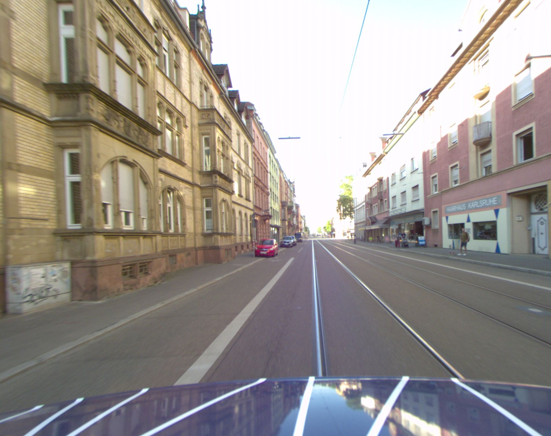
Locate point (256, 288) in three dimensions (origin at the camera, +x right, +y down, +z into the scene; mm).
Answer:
(-558, 2352, 9165)

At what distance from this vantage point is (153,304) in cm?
777

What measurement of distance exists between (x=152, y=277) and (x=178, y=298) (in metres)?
2.11

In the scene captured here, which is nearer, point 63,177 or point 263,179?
point 63,177

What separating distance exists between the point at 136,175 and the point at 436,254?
18.0 meters

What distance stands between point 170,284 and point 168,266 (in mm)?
2610

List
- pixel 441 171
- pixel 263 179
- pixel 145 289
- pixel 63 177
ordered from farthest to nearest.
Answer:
pixel 263 179, pixel 441 171, pixel 145 289, pixel 63 177

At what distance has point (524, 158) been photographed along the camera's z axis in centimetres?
1350

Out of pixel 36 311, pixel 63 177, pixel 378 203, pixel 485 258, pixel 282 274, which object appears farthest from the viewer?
pixel 378 203

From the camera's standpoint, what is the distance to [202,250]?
16974 millimetres

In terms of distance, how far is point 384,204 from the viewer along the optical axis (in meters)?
41.9

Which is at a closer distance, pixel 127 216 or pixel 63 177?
pixel 63 177

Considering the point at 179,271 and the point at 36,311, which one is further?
the point at 179,271

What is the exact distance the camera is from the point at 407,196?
102 ft

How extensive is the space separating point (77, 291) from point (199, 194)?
33.2ft

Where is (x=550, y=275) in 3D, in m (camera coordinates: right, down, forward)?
(9.72, 2.00, 8.46)

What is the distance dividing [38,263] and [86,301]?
4.45ft

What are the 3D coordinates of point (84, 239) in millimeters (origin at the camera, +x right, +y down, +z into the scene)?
(-4715, 577, 7688)

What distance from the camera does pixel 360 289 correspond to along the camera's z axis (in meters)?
8.03

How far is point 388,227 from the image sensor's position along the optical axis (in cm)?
4157

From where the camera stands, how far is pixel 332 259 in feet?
59.1

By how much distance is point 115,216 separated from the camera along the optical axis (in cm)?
878

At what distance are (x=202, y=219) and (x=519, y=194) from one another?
18.0 meters
